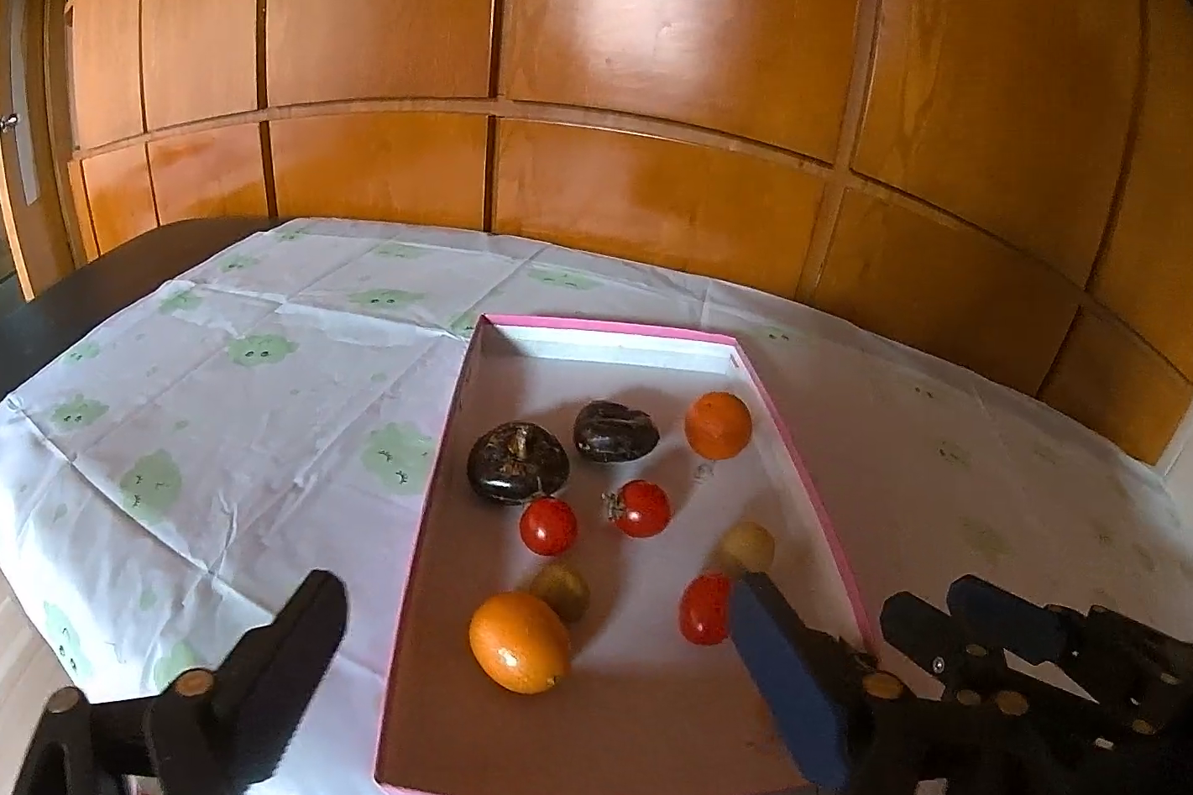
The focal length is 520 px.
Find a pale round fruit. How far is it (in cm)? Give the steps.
Location: (557, 584)
Endpoints: (540, 569), (586, 609)
Span in the image = √((586 - 540)² + (609 - 569)²) = 61 px
Actual span ≈ 2.5 cm
Distance from the camera = focal length · actual span / span in the image = 520 · 2.5 / 61 = 21.3 cm
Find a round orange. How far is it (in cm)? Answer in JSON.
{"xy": [520, 641], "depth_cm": 16.6}
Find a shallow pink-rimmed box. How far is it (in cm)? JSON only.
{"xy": [655, 720], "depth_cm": 17.1}
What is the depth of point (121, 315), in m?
0.409
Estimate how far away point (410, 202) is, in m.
0.602
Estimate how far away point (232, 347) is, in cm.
36.3
